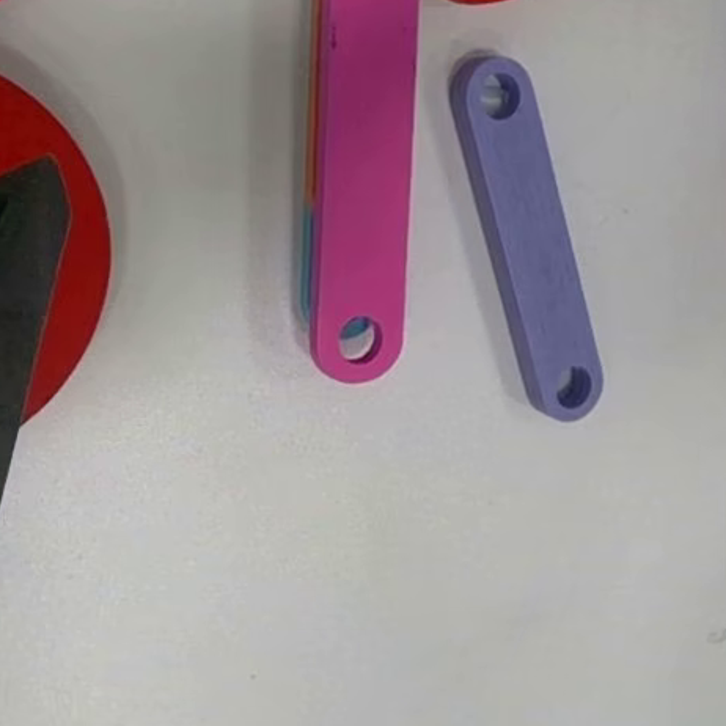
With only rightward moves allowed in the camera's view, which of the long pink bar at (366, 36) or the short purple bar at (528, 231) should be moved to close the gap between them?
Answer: the long pink bar
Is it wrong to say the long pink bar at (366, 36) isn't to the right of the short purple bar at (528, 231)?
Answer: no
